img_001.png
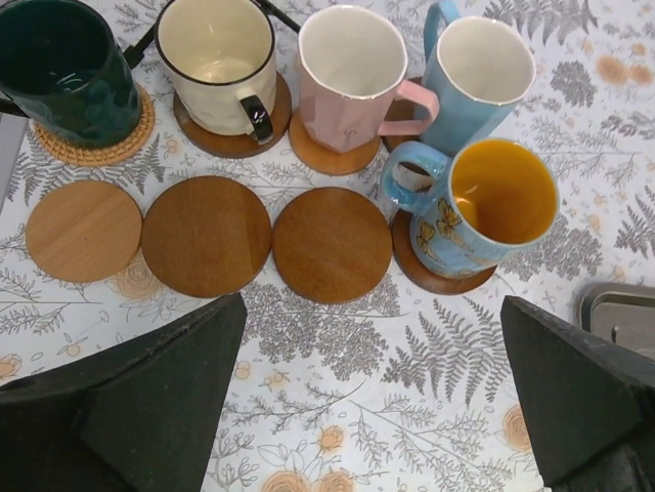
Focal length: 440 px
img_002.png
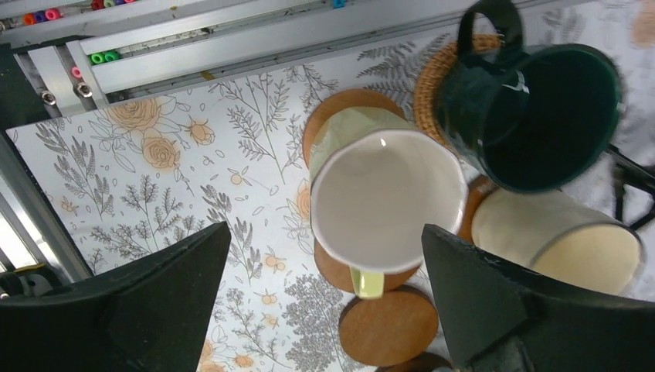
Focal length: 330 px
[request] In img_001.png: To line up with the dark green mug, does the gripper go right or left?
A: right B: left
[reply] B: left
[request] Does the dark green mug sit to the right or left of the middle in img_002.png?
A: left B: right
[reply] B: right
